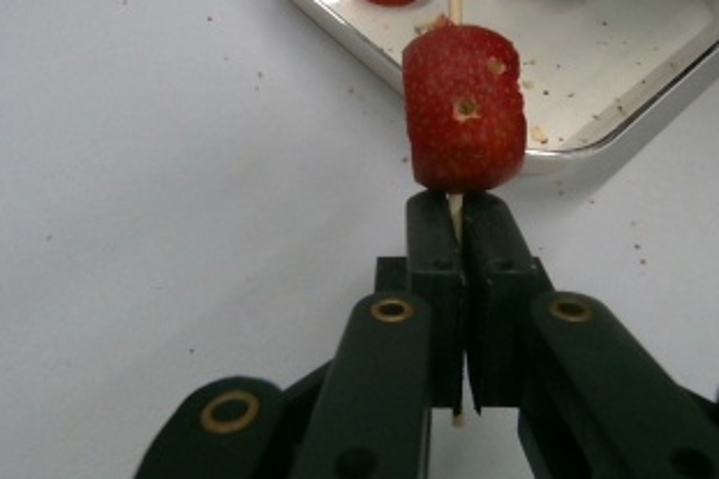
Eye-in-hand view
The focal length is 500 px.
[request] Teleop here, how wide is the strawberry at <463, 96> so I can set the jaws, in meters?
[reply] 0.019 m
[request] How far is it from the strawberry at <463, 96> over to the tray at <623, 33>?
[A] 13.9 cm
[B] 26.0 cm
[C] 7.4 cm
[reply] [A] 13.9 cm
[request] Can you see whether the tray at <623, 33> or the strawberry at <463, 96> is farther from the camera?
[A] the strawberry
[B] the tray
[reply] [B] the tray
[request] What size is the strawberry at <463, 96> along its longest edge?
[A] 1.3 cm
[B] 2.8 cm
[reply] [B] 2.8 cm
